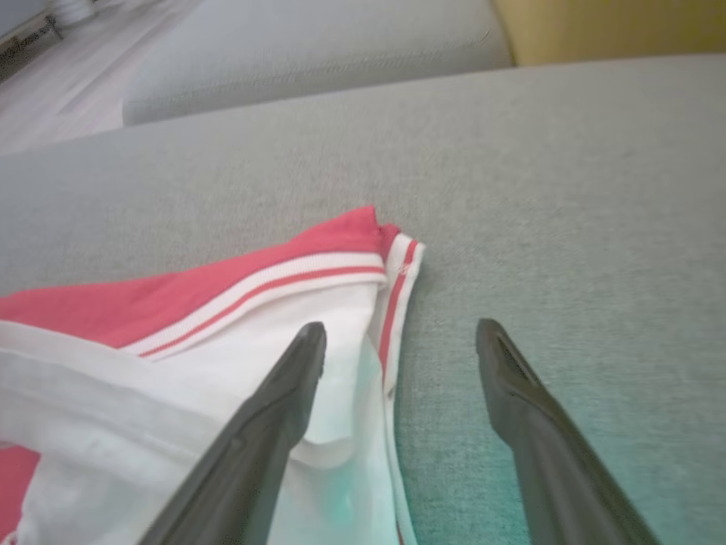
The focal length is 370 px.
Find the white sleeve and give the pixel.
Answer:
(138, 378)

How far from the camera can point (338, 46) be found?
1.609 ft

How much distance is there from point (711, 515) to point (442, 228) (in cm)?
14.7

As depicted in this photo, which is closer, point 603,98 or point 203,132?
point 603,98

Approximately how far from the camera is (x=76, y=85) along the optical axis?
1794 millimetres

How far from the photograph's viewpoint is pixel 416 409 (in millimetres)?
133

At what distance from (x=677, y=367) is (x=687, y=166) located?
0.126 meters

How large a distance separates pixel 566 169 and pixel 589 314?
0.095m

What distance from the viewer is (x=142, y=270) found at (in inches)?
8.26

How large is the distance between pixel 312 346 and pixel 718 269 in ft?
0.562

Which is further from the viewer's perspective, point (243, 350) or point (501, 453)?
point (243, 350)

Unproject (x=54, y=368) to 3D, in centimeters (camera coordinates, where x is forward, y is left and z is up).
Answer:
(12.4, 10.0, -3.1)

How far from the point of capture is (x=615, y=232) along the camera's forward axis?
0.165m

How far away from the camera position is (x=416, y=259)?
0.533 ft

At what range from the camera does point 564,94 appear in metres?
0.257

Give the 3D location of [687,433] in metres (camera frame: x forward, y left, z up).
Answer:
(0.109, -0.108, -0.053)

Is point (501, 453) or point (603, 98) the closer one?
point (501, 453)

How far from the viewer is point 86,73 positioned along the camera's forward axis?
1888mm
